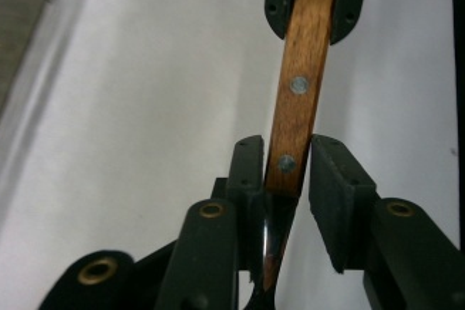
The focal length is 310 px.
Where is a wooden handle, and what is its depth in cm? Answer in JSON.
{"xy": [309, 29], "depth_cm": 9.1}
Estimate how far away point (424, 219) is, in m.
0.063
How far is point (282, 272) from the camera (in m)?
0.135
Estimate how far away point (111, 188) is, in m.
0.156
